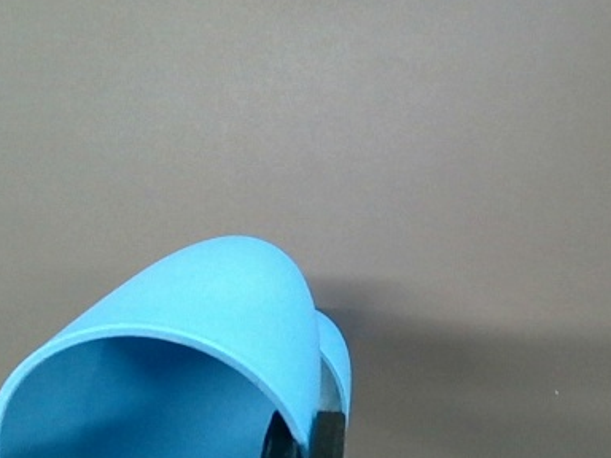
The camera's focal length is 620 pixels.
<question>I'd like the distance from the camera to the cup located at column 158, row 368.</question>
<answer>21.8 cm from the camera.</answer>
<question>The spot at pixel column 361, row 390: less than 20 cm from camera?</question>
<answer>no</answer>
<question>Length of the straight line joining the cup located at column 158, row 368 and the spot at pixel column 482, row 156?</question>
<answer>That's roughly 22.1 cm.</answer>
